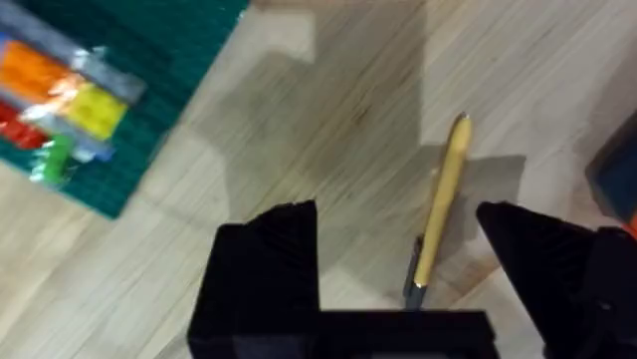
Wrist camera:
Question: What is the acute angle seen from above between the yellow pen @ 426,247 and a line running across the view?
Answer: 82°

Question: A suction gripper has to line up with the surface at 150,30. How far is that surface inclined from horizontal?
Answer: 2°

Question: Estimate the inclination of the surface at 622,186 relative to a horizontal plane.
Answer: 70°

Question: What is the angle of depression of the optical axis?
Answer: 68°

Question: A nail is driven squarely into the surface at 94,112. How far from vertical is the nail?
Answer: 1°

